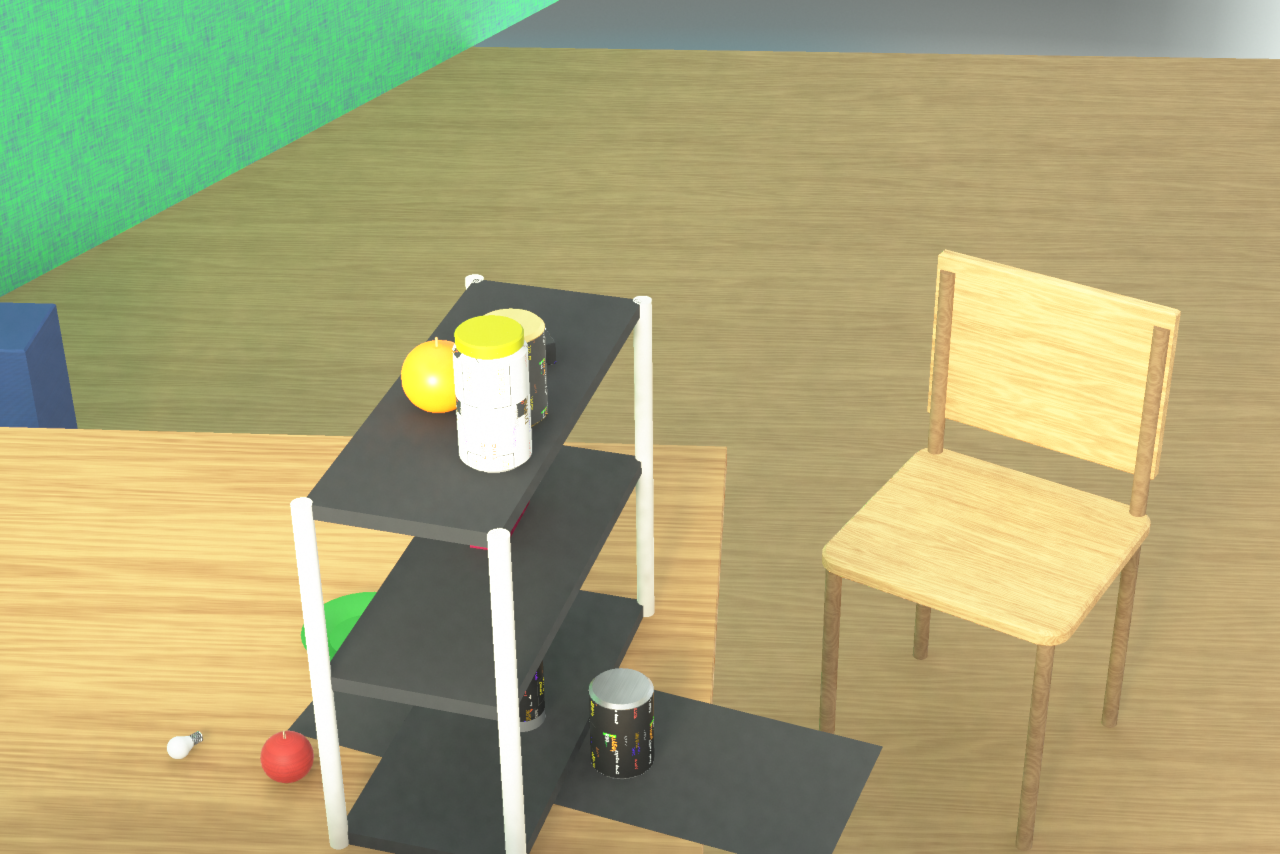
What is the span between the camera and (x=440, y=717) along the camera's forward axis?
8.233 ft

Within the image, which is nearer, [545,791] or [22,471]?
[545,791]

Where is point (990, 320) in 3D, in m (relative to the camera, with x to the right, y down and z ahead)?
(0.595, -0.181, 3.593)

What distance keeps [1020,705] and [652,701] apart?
1.648m

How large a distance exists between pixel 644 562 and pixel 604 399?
220.2 centimetres

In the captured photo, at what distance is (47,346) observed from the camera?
4.002 meters

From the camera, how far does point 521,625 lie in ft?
7.550

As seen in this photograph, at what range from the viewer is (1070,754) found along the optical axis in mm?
3774

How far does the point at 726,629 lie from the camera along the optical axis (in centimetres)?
410.0

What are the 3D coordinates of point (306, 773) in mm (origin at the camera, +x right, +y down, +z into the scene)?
(-383, 398, 2428)

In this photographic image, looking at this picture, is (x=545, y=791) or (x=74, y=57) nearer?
(x=545, y=791)

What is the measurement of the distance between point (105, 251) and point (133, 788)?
10.851ft

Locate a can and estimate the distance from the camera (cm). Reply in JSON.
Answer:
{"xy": [621, 723], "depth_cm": 239.0}

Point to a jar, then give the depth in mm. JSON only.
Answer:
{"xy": [492, 393], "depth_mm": 2106}

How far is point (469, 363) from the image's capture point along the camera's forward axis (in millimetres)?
2095

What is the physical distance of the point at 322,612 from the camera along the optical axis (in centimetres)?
218.2

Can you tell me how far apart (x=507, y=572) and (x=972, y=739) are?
192.6cm

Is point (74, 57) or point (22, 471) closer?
point (22, 471)

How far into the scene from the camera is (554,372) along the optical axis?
233.5 cm
